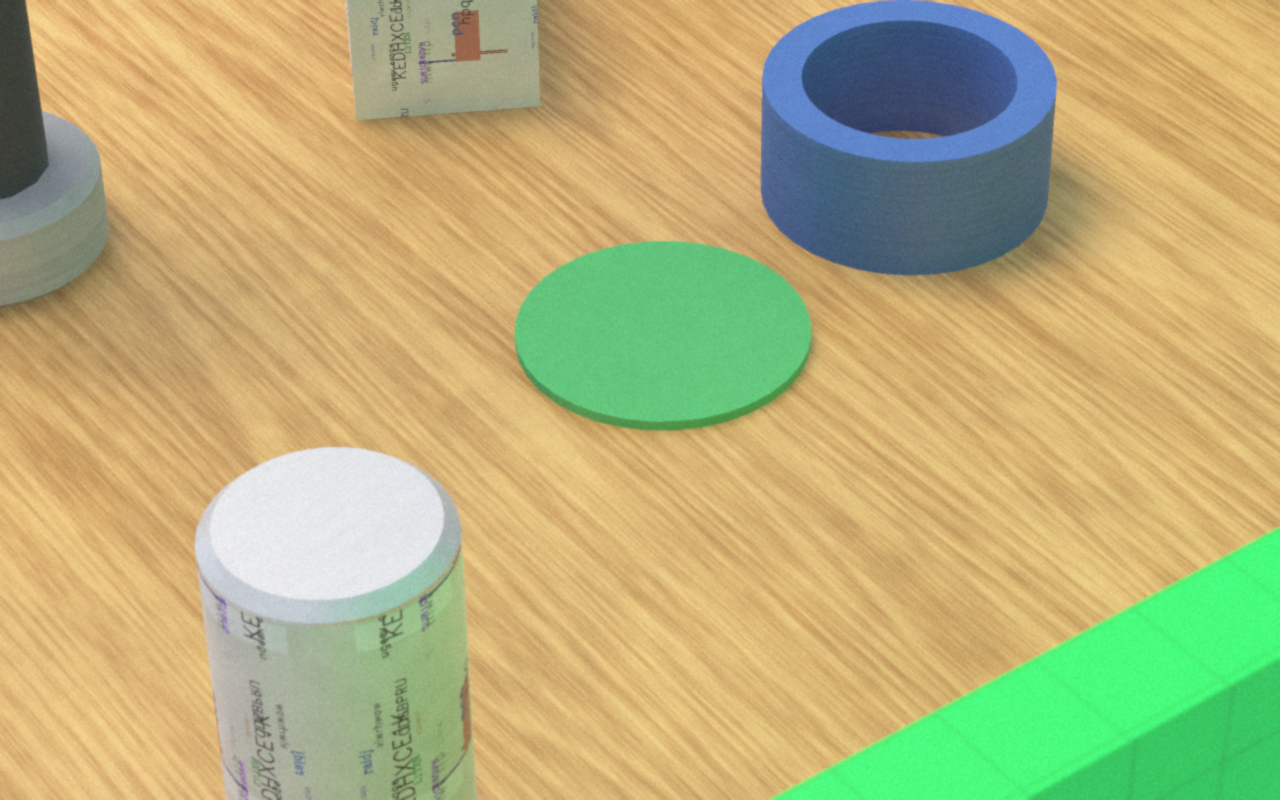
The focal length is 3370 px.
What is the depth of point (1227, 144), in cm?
123.7
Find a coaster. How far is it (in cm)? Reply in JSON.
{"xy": [663, 335], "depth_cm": 114.4}
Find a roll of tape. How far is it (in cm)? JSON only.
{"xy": [898, 180], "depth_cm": 115.2}
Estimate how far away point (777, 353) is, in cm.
113.6
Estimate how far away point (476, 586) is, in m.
1.052
